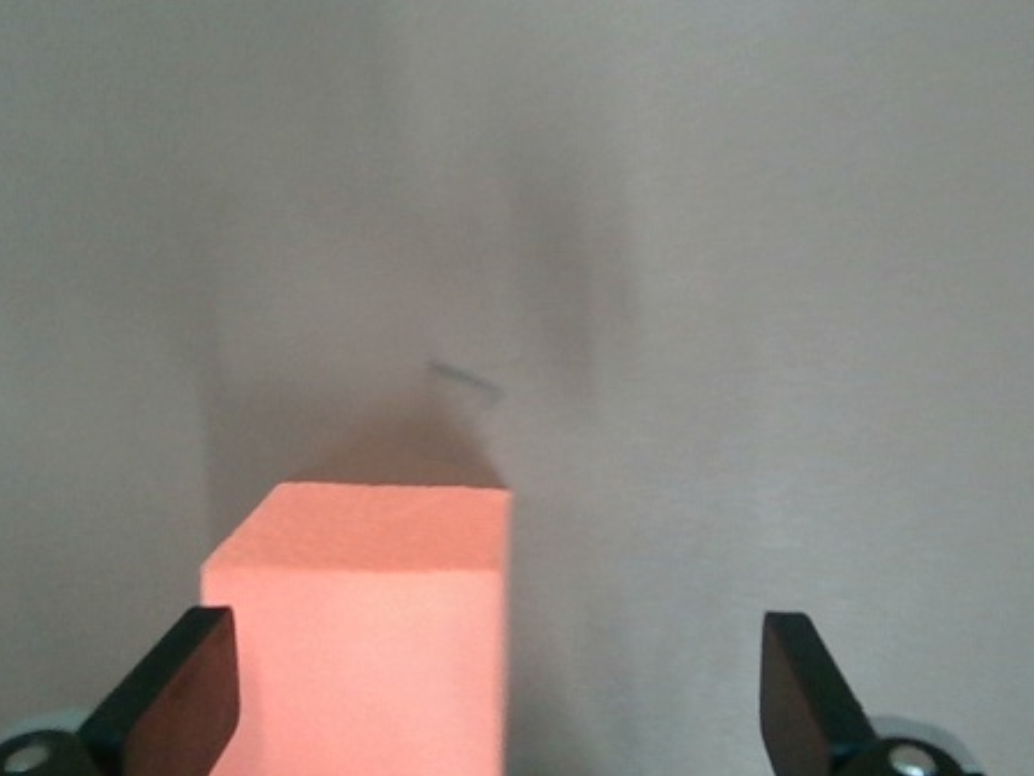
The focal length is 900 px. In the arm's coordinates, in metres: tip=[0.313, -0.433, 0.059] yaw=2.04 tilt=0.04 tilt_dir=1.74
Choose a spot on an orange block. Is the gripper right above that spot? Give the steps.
Orange block: at (367, 590)
Spot straight below the gripper: (501, 631)
Gap right in the picture ≈ -0.025 m
Gap up in the picture ≈ 0.010 m
Picture right, in the arm's axes = (cos(yaw), sin(yaw)) = (cos(2.04), sin(2.04)) = (-0.452, 0.892)
Picture up, in the arm's axes = (-sin(yaw), cos(yaw)) = (-0.892, -0.452)
Move = gap right · picture right + gap up · picture up = -0.025 · (-0.452, 0.892) + 0.010 · (-0.892, -0.452) = (0.002, -0.027) m
Goal = tip + move = (0.313, -0.433) + (0.002, -0.027) = (0.315, -0.460) m
Distance to move = √(0.002² + (-0.027)²) = 0.027 m
Lined up (within 0.02 m)? 0.027 ≥ 0.02, so no
